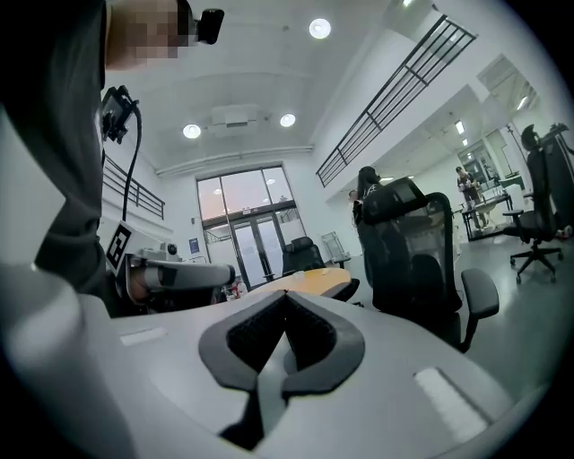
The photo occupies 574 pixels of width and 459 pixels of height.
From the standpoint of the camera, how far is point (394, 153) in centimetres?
262.8

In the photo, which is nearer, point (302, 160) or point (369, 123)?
point (369, 123)

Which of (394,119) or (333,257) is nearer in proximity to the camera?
(394,119)

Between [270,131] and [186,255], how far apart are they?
508.7 centimetres

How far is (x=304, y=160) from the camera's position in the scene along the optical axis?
5365mm

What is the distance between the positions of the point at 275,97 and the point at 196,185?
3948 mm

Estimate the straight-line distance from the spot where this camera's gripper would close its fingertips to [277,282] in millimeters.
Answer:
1396

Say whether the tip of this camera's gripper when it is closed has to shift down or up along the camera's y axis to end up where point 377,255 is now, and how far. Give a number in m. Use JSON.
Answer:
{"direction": "down", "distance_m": 0.126}

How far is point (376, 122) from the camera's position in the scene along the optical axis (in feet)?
8.07

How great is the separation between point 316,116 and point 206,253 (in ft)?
19.47

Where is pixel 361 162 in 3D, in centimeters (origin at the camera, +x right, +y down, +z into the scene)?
(203.5, -165.2, 324.3)

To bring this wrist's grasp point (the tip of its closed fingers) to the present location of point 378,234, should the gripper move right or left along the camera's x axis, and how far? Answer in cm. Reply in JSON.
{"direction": "right", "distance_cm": 51.7}

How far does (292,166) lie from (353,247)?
4.04 m

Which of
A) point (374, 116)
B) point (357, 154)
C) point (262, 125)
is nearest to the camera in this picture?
point (374, 116)

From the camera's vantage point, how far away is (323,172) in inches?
197.16

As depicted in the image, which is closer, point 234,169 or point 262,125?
point 262,125

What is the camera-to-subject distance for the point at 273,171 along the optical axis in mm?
5250

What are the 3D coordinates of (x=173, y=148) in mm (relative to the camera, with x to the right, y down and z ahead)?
(-3895, -2560, 3449)

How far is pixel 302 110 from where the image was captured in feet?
12.38

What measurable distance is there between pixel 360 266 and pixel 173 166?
6547 mm

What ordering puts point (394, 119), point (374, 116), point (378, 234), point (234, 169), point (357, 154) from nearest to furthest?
point (378, 234) → point (394, 119) → point (374, 116) → point (357, 154) → point (234, 169)

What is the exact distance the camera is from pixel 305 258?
67.51 inches

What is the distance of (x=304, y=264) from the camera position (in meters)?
1.66

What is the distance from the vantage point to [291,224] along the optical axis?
4.92 m

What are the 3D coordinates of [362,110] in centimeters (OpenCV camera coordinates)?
(197.6, -295.0, 265.3)

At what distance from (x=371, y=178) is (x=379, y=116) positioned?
106.57 inches

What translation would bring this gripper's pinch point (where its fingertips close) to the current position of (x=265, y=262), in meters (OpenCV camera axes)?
(-0.708, 1.251, 4.254)
